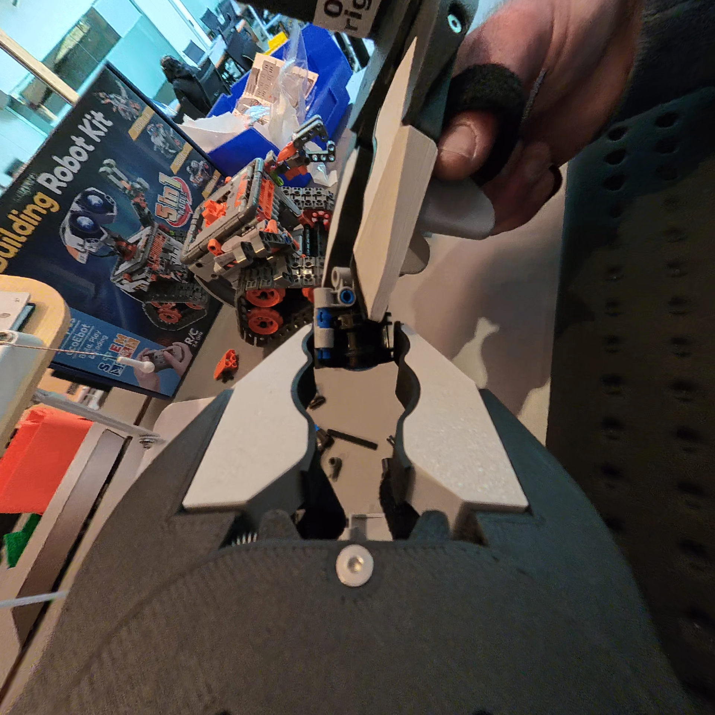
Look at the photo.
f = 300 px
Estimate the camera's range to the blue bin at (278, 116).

I'd estimate 0.368 m.

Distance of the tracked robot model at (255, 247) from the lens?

Approximately 0.197 m.

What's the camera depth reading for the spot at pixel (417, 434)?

Depth: 0.078 m.

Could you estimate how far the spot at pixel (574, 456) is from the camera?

Depth: 0.144 m.

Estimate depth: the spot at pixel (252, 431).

Roughly 0.079 m from the viewpoint.

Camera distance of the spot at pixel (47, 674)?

Depth: 0.042 m.

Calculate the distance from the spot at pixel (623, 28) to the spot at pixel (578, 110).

0.030 m

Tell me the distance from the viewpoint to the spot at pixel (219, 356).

Roughly 0.394 m.

